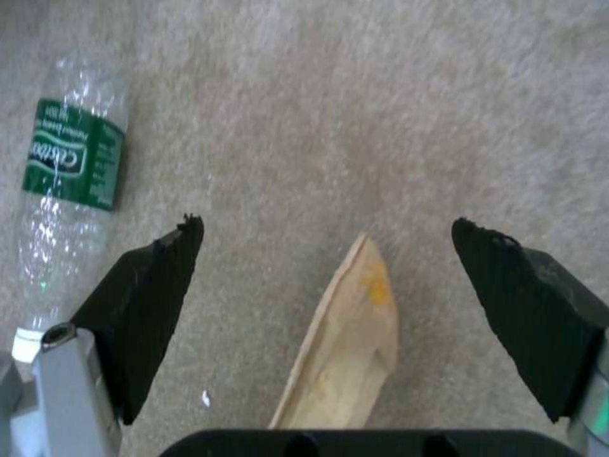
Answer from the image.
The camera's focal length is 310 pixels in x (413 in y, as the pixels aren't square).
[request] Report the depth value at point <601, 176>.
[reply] About 8.8 in.
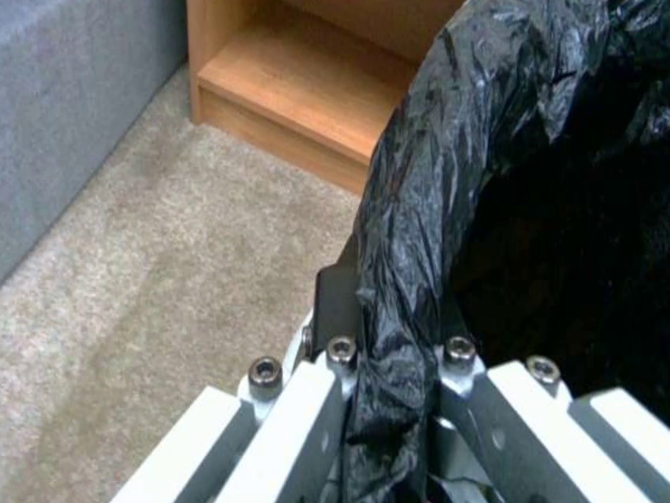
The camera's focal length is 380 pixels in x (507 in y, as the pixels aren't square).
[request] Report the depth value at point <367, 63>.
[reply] About 28.8 in.
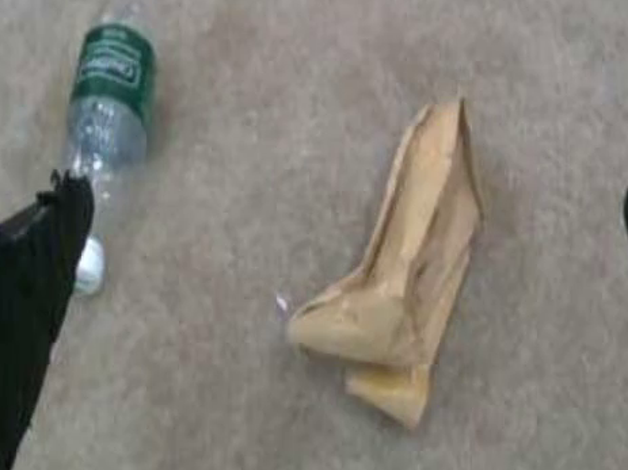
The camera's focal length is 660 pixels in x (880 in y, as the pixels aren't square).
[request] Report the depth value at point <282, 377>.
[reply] About 16.2 in.
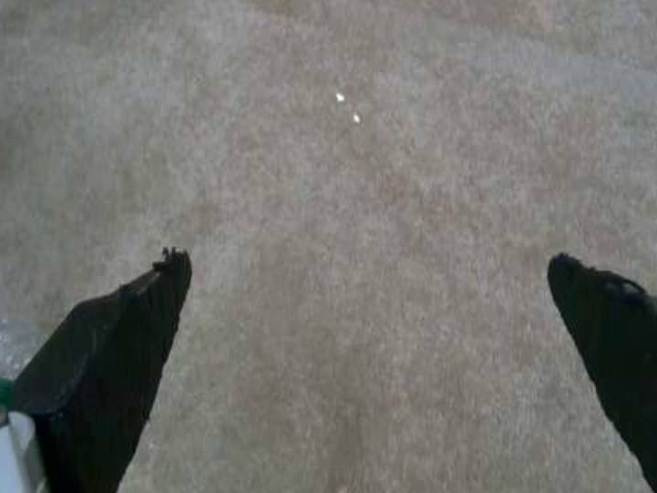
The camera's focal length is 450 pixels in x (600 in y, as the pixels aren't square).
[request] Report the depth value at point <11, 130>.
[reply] About 18.0 in.
